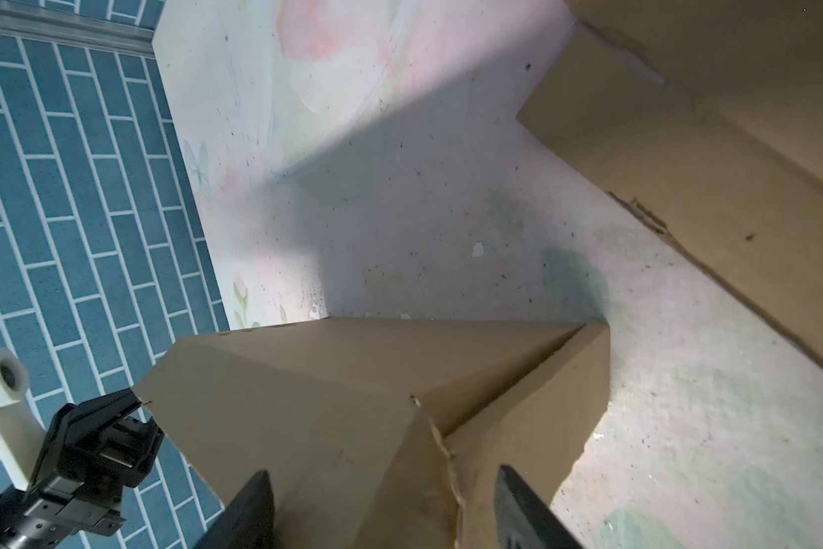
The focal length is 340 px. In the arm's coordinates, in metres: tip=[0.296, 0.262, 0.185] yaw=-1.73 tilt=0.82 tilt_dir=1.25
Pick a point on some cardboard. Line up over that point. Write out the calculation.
Cardboard: pixel (377, 512)
Spot straight below the gripper: (376, 486)
Error right in the picture ≈ 0.009 m
Error up in the picture ≈ 0.006 m, ignoring height (the point only appears below the landing spot because of the viewpoint)
Picture right, in the arm's axes = (cos(yaw), sin(yaw)) = (cos(-1.73), sin(-1.73)) = (-0.159, -0.987)
Picture up, in the arm's axes = (-sin(yaw), cos(yaw)) = (0.987, -0.159)
Move = error right · picture right + error up · picture up = 0.009 · (-0.159, -0.987) + 0.006 · (0.987, -0.159) = (0.004, -0.010) m
Target = tip + move = (0.296, 0.262) + (0.004, -0.010) = (0.300, 0.252) m
Length of the move = √(0.004² + (-0.010)²) = 0.011 m
Lined up before moving (within 0.02 m)? 0.011 < 0.02, so yes
